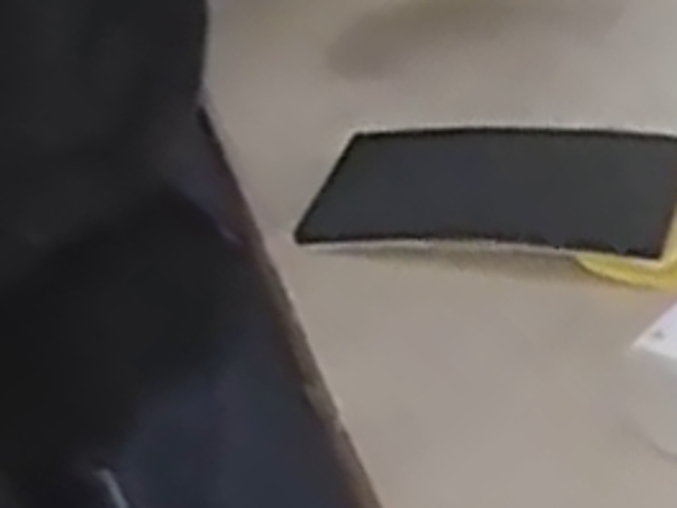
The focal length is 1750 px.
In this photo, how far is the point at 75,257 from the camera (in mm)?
1016

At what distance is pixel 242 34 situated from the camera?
1.022 m

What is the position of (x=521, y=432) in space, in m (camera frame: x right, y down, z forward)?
(0.074, 0.072, 0.699)

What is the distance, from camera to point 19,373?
1142mm

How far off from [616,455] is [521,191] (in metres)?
0.214

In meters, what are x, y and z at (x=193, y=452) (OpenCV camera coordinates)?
(-0.081, 0.112, 0.999)

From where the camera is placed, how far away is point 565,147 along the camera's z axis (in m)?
0.890

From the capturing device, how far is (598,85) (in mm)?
919

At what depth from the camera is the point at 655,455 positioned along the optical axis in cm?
67.9

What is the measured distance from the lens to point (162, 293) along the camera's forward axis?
1110 millimetres

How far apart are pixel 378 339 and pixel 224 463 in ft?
0.788

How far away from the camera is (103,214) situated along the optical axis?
3.281 feet

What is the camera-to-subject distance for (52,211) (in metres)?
0.993

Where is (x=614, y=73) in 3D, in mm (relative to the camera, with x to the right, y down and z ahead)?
(146, -96, 923)
